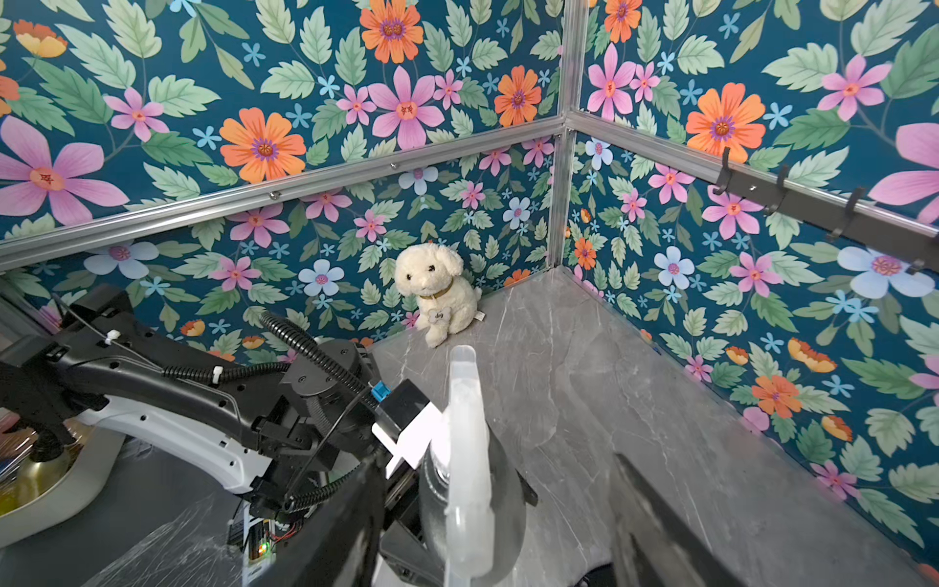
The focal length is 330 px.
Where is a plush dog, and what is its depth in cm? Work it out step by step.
Position in the image: (428, 267)
Edge pixels: (410, 246), (461, 330)
Span in pixels = √((461 − 410)² + (330 − 246)²) = 98 px
Physical span ≈ 22.5 cm
Distance = focal length × physical span ÷ span in pixels = 330 × 22.5 ÷ 98 = 75.8 cm
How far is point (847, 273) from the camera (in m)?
0.45
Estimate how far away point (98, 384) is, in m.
0.31
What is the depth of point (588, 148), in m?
0.78
